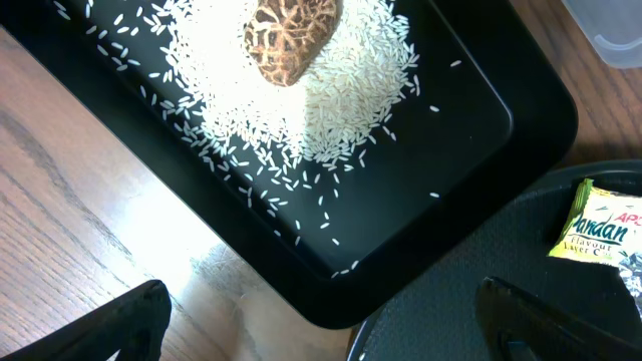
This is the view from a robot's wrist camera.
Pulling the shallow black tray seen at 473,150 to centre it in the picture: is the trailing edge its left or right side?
Right
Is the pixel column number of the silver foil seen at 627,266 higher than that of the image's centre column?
Yes
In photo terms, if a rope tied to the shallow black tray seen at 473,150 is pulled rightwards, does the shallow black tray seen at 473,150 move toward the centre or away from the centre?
Away from the centre
